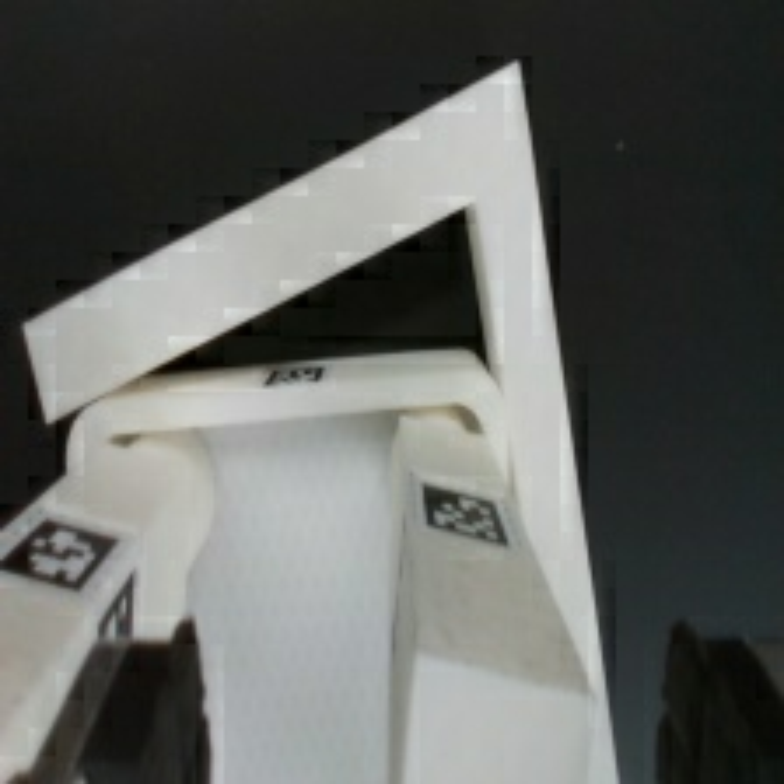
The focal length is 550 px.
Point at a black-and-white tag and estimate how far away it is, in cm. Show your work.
Location: (54, 554)
Endpoints: (17, 543), (98, 565)
Size in the image = √((98 − 17)² + (565 − 543)²) = 84 px
Actual size ≈ 2.2 cm
Depth = focal length × actual size / size in the image = 550 × 2.2 / 84 = 14.4 cm
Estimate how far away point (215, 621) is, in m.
0.225
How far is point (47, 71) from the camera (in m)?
0.203
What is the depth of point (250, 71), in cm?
20.5
